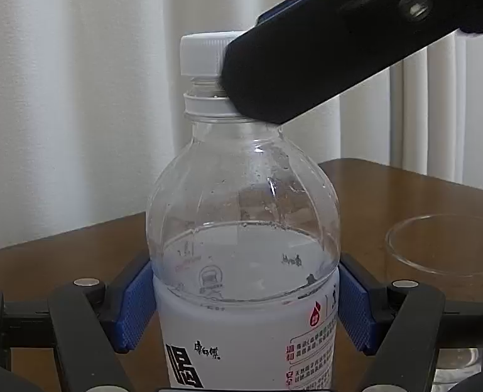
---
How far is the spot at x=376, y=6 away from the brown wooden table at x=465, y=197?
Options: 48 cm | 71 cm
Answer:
48 cm
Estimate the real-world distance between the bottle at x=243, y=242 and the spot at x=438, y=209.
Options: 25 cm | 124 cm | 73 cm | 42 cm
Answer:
42 cm
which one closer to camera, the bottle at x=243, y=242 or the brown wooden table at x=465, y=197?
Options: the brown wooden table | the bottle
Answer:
the bottle
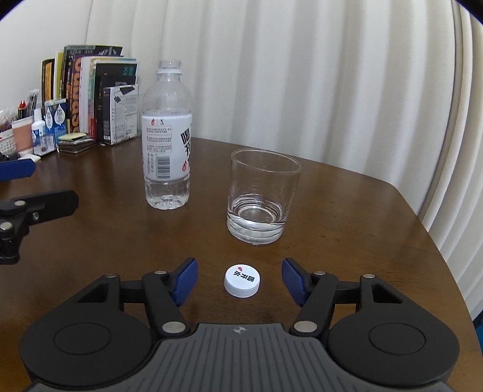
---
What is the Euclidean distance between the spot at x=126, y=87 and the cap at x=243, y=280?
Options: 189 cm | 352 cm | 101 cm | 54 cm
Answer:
54 cm
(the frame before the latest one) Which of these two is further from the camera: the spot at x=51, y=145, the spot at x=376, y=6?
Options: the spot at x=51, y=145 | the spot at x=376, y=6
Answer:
the spot at x=51, y=145
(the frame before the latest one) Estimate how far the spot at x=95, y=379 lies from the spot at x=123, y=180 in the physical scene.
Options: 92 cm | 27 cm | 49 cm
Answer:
49 cm
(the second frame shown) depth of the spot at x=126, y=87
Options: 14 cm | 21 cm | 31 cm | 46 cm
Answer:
46 cm
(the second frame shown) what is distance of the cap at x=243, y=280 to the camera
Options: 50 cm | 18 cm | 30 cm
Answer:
18 cm
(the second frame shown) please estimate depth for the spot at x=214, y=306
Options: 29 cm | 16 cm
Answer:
16 cm
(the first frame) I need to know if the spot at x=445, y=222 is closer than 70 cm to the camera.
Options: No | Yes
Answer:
Yes
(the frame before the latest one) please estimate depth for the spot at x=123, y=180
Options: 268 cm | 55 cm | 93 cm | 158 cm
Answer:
55 cm
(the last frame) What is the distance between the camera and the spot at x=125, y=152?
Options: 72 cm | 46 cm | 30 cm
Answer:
46 cm
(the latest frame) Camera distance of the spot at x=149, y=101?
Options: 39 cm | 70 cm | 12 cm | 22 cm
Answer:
22 cm
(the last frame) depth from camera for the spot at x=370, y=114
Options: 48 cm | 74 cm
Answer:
48 cm
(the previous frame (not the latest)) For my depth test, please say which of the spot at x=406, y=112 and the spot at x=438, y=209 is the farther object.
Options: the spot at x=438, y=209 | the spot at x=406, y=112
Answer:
the spot at x=406, y=112
